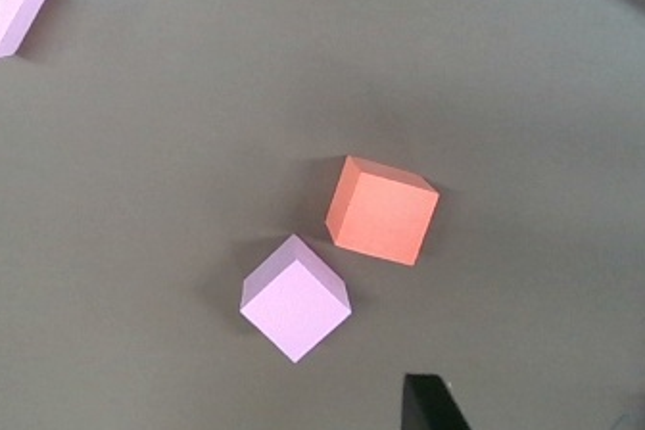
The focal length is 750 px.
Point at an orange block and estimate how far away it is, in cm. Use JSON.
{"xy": [386, 210], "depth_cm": 55.1}
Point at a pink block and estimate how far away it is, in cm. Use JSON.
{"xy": [298, 296], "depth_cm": 56.2}
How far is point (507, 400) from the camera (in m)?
0.642
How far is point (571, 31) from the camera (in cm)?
58.5
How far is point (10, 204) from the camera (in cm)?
62.0
